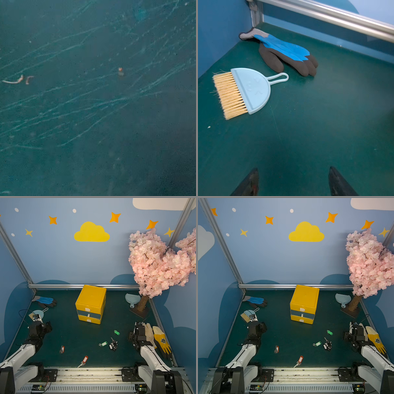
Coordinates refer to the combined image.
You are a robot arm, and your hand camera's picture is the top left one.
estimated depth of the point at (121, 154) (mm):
139
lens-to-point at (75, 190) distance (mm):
141
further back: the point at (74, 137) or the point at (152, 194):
point at (74, 137)
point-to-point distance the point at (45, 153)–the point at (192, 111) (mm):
86
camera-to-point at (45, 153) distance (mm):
154
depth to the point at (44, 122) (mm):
161
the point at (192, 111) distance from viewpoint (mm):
134
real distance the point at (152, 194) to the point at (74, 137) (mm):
54
